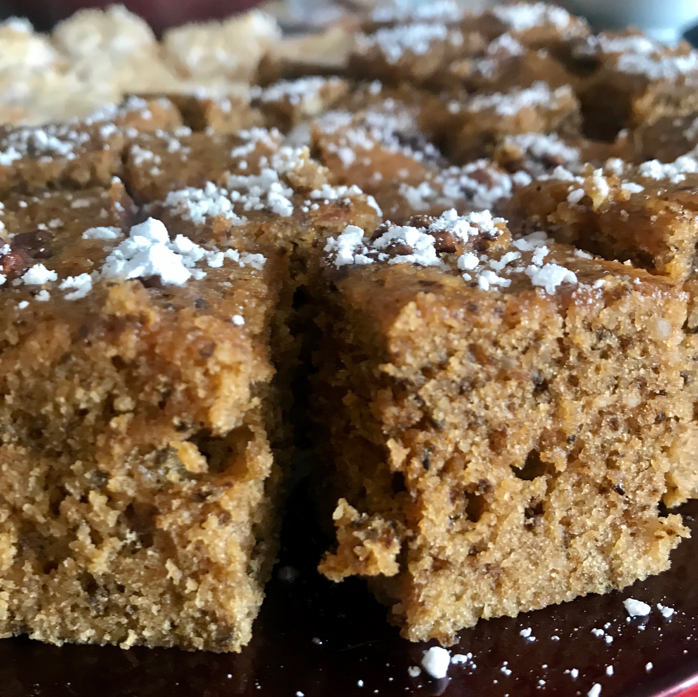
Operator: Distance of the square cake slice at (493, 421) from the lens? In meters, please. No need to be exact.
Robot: The square cake slice at (493, 421) sits about 0.12 meters away.
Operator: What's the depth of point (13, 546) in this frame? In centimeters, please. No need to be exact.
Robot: It's roughly 12 centimeters from the lens.
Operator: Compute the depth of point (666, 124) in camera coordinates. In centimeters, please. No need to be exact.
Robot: Estimated at 17 centimeters.
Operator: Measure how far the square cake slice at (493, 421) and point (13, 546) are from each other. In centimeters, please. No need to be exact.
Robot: About 6 centimeters, straight-line.
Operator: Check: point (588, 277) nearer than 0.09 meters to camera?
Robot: no
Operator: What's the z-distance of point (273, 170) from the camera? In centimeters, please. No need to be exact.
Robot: About 15 centimeters.
